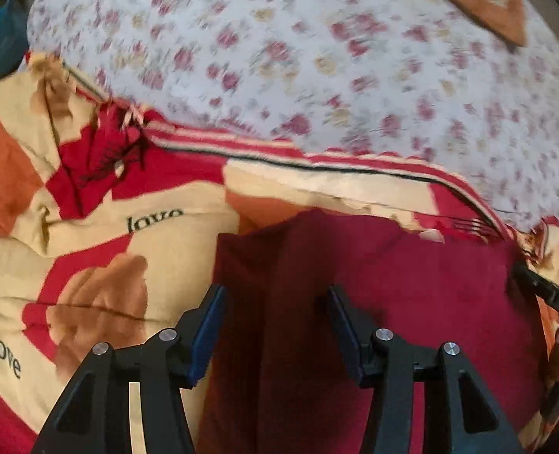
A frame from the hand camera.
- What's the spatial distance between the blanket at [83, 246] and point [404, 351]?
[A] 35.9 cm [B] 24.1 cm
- [B]
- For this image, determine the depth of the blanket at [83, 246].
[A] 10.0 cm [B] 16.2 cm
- [B]
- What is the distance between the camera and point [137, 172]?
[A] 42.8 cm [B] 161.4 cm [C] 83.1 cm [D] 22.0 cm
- [D]
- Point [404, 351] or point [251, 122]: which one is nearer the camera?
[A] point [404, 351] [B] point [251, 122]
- [A]
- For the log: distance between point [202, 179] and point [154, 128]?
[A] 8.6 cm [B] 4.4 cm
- [A]
